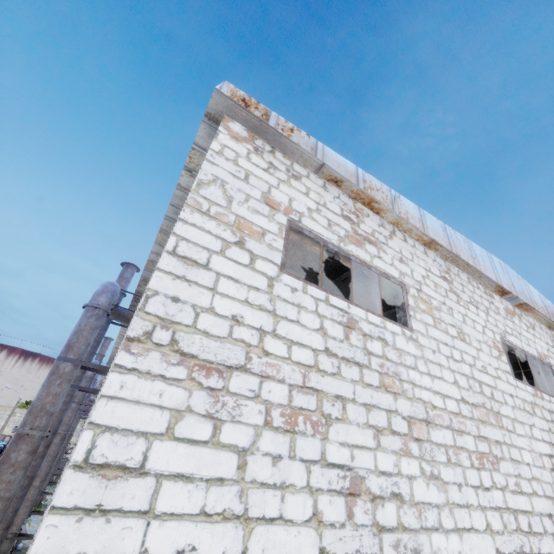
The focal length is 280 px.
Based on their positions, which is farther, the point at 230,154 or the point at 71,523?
the point at 230,154

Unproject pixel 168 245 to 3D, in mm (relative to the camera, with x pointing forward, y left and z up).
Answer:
(3150, 1236, 359)

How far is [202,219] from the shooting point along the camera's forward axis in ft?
11.7

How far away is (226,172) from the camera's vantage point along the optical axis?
13.6 ft

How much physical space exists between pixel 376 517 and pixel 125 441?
285cm

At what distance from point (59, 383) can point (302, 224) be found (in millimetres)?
7140

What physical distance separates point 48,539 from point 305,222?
4.37 m

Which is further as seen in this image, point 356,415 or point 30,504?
point 30,504

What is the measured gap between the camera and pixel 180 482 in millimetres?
2303

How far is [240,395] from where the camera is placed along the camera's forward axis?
9.43 ft

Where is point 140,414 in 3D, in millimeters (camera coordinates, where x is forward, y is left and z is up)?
(2354, 1158, -1166)

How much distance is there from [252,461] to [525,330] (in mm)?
9237

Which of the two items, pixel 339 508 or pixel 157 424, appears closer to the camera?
pixel 157 424

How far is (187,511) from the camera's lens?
7.38 ft

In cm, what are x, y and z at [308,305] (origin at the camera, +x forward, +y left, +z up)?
(392, -45, -40)

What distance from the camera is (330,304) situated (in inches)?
164

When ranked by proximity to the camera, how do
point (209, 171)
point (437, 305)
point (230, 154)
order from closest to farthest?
point (209, 171) < point (230, 154) < point (437, 305)

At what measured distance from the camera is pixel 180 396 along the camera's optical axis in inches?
101

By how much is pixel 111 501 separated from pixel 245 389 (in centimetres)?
134

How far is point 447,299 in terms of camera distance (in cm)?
628

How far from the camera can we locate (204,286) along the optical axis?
3.18 meters

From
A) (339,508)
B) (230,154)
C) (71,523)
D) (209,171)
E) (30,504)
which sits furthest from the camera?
(30,504)

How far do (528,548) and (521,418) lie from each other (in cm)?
234
